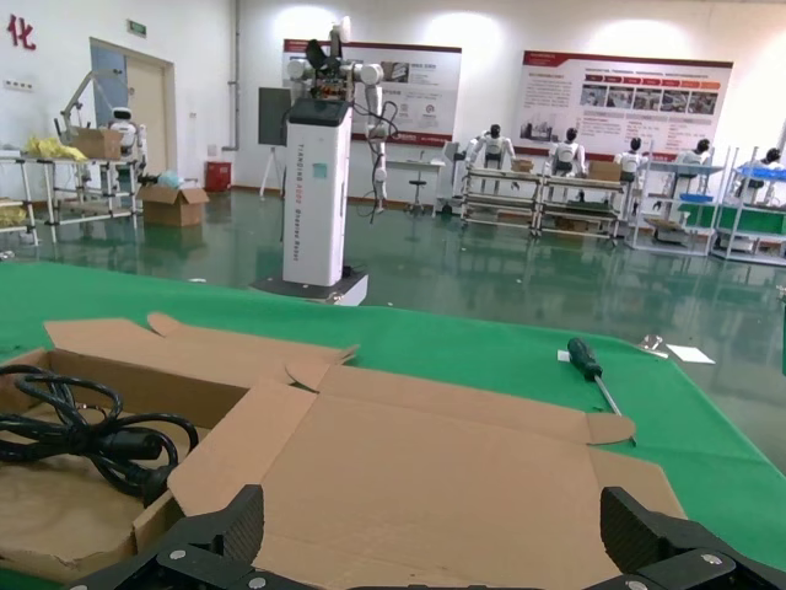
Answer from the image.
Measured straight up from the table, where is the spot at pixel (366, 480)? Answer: 59 millimetres.
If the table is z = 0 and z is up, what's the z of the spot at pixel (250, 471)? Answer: 63 millimetres.
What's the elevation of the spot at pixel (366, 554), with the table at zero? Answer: 59 millimetres.
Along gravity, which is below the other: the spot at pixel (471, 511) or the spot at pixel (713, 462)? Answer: The spot at pixel (713, 462).
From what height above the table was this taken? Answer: 279 millimetres.
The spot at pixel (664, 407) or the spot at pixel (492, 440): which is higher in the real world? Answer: The spot at pixel (492, 440).
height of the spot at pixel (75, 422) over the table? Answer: 54 millimetres.
